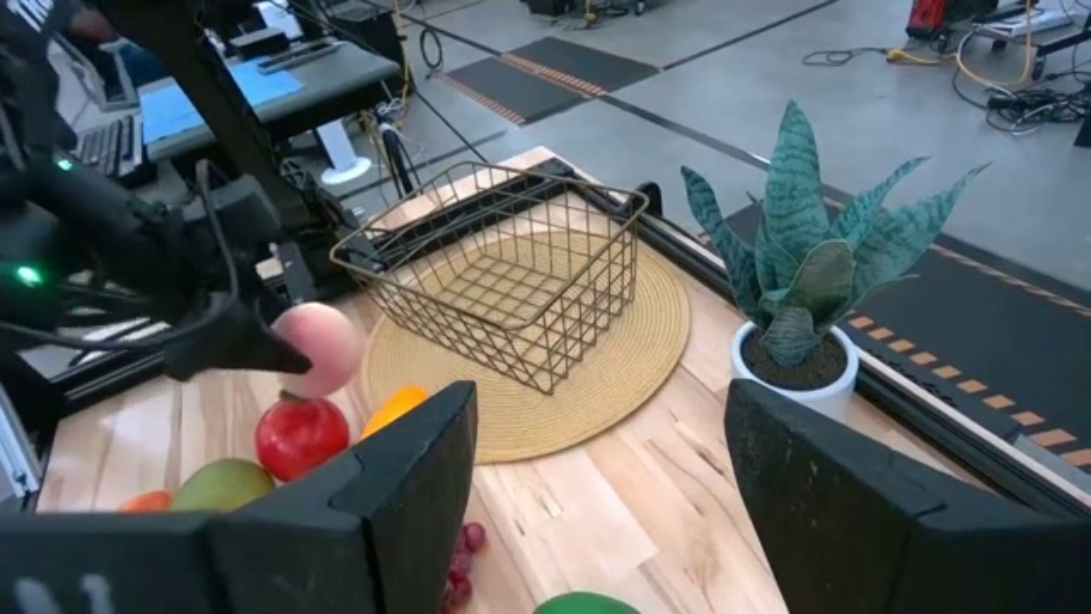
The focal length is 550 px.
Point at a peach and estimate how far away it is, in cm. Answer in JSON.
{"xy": [316, 348], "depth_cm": 44.3}
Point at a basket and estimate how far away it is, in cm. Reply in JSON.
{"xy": [512, 272], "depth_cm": 72.5}
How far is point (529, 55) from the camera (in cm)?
462.6
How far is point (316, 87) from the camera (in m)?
1.050
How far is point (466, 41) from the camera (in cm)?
518.9
